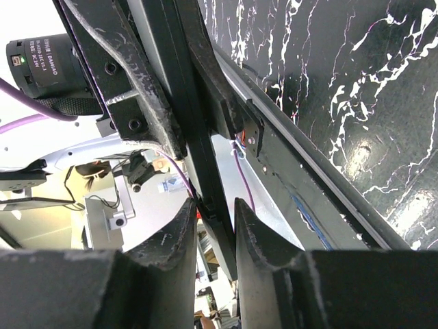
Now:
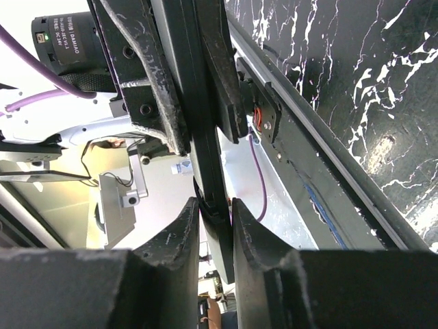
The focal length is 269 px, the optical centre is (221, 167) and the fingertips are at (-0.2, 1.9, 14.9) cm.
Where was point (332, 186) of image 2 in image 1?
[318, 195]
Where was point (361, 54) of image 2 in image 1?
[333, 72]
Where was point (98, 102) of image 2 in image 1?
[80, 124]
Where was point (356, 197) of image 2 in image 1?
[340, 205]
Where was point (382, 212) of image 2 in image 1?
[365, 217]
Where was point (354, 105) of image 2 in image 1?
[332, 119]
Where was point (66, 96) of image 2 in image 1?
[46, 121]
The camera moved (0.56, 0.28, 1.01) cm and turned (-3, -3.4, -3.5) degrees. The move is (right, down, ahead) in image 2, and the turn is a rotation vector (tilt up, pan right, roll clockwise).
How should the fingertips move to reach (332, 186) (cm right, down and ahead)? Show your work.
Same point in image 1: (318, 195)
Lens distortion: small
Corrected for the turn = (318, 195) rotated by (3, 3.4, 3.5) degrees = (334, 188)
Parallax in x = 334 - 332 = 2 px, too small to triangulate
Estimated depth ≈ 32.2 cm
Right of the camera = (x - centre x) * depth / focal length = (332 - 221) * 32.2 / 269 = 13.3 cm
Down from the camera = (y - centre y) * depth / focal length = (186 - 167) * 32.2 / 269 = 2.3 cm
From the fingertips = (right, down, depth) - fingertips = (13.3, 2.3, 32.2) - (-0.2, 1.9, 14.9) = (13.5, 0.4, 17.3) cm
Between the fingers? no
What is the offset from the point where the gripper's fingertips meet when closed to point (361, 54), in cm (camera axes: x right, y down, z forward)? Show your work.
Same point in image 1: (333, 72)
Lens distortion: small
Corrected for the turn = (333, 72) rotated by (3, 3.4, 3.5) degrees = (361, 61)
Parallax in y = 61 - 54 = 7 px, too small to triangulate
Estimated depth ≈ 23.8 cm
Right of the camera ≈ 12.5 cm
Down from the camera ≈ -10.1 cm
From the fingertips = (right, down, depth) - fingertips = (12.5, -10.1, 23.8) - (-0.2, 1.9, 14.9) = (12.7, -12.0, 8.9) cm
Between the fingers? no
